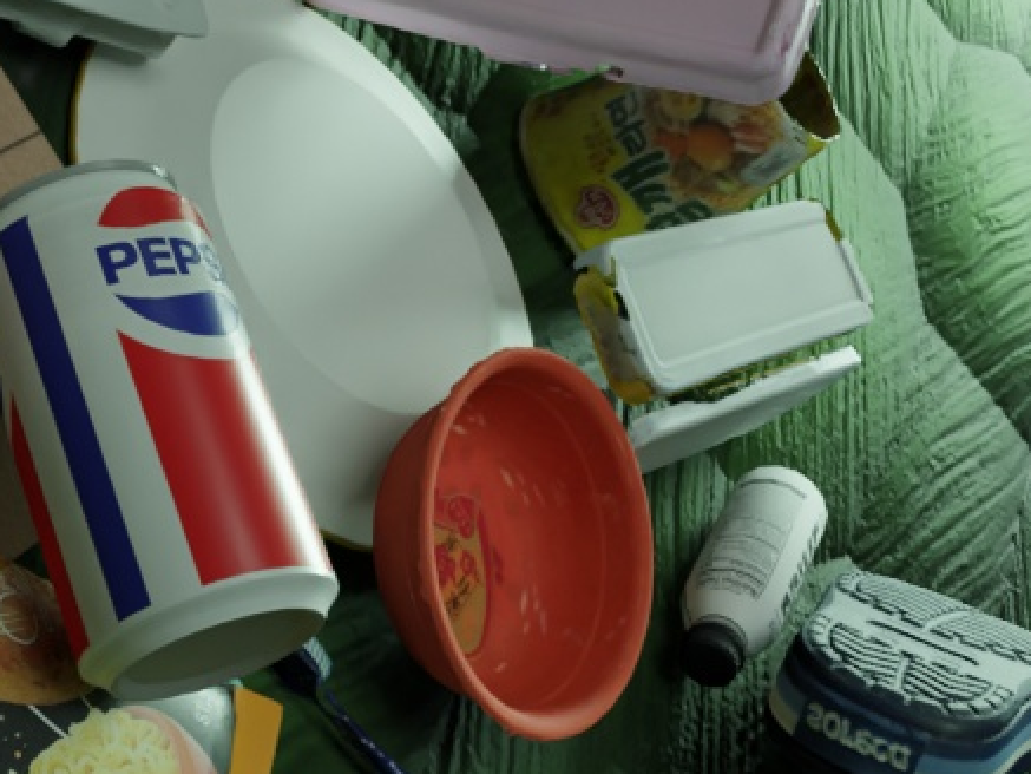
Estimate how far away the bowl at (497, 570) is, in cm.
73.2
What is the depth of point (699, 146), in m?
0.86
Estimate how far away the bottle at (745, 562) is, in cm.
85.8
